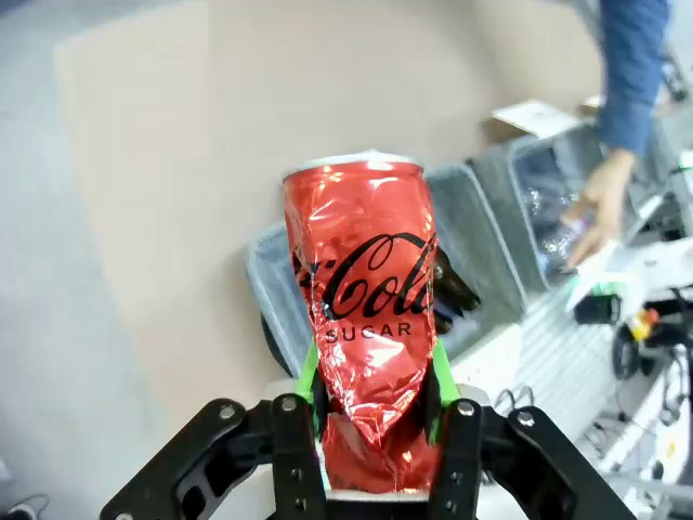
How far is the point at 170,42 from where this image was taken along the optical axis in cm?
40.9

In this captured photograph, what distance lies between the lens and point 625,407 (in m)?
0.886

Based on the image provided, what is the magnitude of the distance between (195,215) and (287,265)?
0.119 meters

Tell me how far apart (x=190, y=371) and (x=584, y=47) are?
1.117 meters

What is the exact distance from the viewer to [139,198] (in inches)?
15.35

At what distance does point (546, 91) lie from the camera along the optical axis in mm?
672

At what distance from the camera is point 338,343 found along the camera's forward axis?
0.123 m

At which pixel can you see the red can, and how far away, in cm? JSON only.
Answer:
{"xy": [365, 346], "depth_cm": 12.3}

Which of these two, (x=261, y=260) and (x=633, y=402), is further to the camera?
(x=633, y=402)

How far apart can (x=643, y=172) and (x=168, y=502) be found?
1.101 meters

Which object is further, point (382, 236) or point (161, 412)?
point (161, 412)

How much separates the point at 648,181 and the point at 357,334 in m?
1.029

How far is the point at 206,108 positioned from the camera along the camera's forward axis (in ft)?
1.393

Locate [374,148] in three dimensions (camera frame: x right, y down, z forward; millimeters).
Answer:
(37, -155, 506)

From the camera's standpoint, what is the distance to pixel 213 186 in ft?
1.390

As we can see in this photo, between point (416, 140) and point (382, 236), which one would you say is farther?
point (416, 140)

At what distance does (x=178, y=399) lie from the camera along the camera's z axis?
39.0cm

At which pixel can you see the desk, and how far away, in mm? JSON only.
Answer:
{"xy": [195, 184], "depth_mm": 416}

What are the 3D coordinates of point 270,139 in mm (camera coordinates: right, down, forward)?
(-92, -153, 453)
